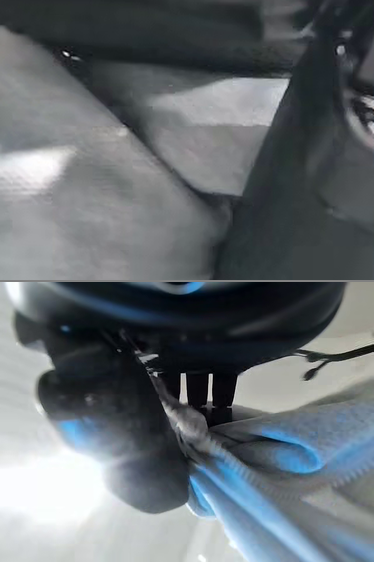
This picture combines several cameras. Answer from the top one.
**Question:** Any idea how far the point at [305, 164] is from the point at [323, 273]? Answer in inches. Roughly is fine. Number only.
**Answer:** 1

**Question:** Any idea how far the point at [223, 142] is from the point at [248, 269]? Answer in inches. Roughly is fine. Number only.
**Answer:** 1

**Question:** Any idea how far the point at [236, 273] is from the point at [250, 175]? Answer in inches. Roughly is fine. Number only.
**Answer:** 1

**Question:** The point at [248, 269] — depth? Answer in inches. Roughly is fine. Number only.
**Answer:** 3

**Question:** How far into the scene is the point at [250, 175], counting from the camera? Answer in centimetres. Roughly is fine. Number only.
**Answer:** 8

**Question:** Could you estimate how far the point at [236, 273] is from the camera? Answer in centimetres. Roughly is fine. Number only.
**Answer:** 8

